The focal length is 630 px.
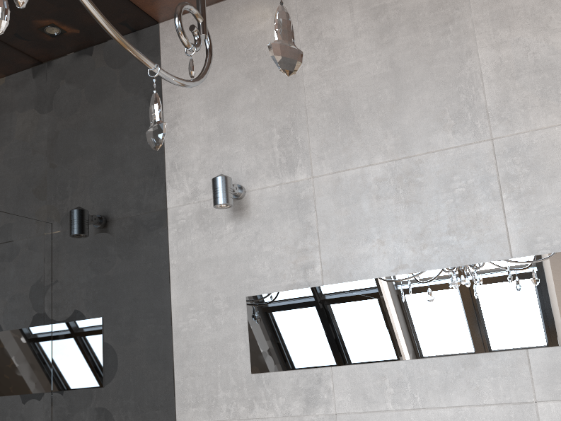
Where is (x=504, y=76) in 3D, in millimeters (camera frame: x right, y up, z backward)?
(1007, 600, -2804)

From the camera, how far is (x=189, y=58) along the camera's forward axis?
3.59 m

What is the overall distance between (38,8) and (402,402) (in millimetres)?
2365

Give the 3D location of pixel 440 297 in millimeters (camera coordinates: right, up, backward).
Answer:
(702, -382, -2727)

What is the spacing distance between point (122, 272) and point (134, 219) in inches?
11.7

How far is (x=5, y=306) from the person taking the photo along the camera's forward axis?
7.76 feet

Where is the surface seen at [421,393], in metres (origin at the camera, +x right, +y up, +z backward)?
(0.61, -0.79, -2.69)

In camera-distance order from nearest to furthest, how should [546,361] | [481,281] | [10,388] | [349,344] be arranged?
1. [10,388]
2. [546,361]
3. [481,281]
4. [349,344]

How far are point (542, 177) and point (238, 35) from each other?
5.85 feet

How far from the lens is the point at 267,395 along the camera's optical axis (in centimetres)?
299

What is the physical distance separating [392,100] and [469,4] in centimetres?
57

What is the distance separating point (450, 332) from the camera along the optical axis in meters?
2.68

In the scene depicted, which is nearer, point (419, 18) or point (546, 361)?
point (546, 361)

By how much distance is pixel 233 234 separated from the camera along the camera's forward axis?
3246 mm

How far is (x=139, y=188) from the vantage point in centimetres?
326

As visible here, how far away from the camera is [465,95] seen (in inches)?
113

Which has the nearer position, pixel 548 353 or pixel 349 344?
pixel 548 353

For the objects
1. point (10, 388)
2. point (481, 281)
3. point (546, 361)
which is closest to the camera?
point (10, 388)

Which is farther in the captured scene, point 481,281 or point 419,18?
point 419,18

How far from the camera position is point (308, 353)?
294 centimetres

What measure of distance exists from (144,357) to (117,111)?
1237 mm

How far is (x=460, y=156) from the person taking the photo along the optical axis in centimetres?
282

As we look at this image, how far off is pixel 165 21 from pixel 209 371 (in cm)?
202
